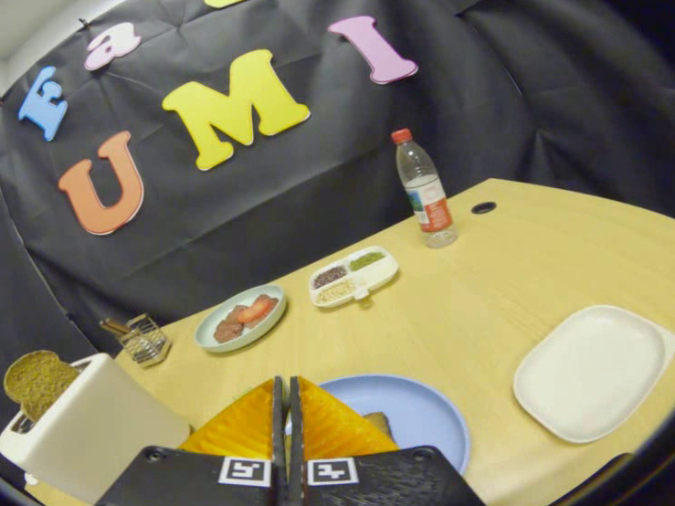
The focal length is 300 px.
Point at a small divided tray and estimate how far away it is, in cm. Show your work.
Pixel: (352, 276)
Edge pixels: (310, 298), (394, 259)
Size in pixels = √((394 − 310)² + (298 − 259)²) = 93 px
True size ≈ 16.9 cm
Depth = focal length × true size ÷ size in pixels = 300 × 16.9 ÷ 93 = 54.5 cm
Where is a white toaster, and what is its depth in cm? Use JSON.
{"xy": [95, 431], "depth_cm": 15.0}
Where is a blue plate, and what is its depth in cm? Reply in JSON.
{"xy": [414, 413], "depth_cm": 19.1}
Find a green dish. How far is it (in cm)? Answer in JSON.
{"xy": [240, 319], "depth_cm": 53.8}
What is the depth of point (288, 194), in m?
0.782
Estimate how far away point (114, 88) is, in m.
0.669
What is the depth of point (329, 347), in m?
0.373
